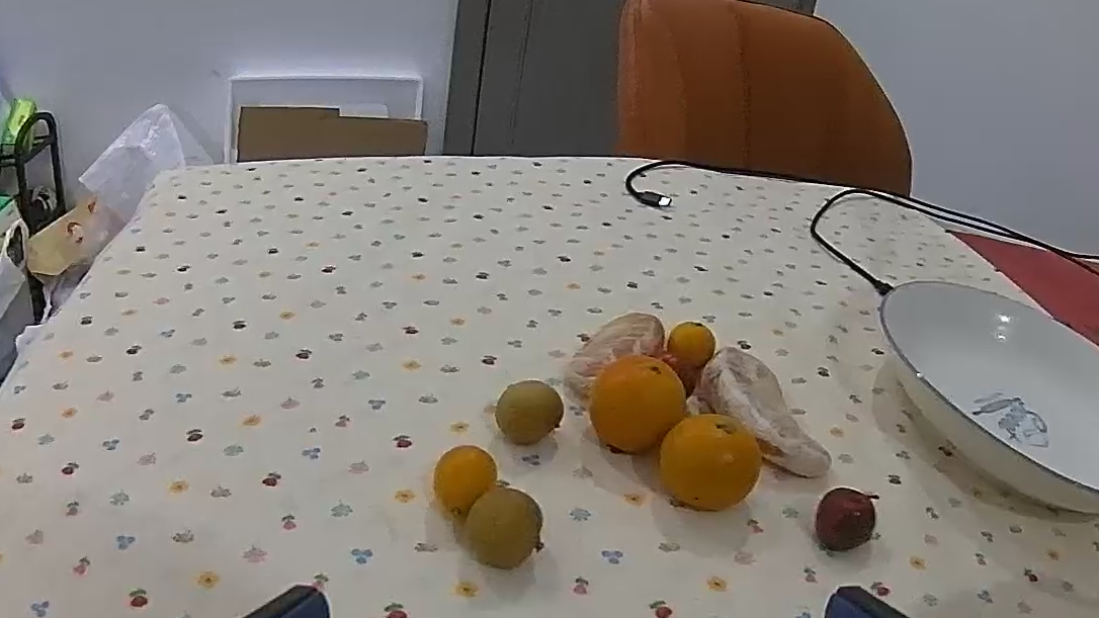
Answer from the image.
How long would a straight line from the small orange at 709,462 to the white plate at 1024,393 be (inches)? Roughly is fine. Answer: 10
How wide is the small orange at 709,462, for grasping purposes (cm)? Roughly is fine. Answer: 4
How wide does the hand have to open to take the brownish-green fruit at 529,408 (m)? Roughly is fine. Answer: 0.03
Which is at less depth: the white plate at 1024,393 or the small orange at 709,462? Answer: small orange
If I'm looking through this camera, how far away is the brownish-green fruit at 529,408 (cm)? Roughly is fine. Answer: 30
